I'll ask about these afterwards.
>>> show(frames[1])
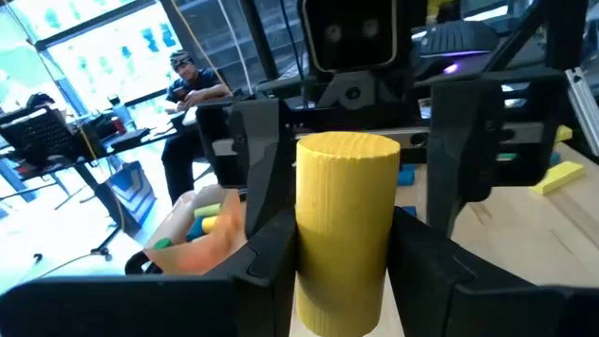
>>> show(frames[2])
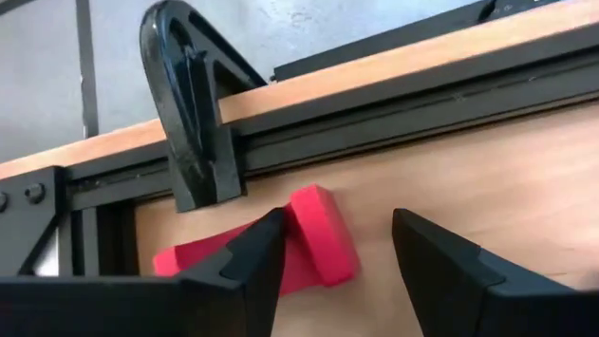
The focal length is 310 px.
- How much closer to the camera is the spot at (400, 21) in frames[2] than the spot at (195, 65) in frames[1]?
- 154.8 centimeters
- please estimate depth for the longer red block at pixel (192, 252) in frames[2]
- 10.6 centimeters
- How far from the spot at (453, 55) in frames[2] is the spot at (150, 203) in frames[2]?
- 13.5 centimeters
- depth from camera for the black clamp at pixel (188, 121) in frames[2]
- 9.8 centimeters
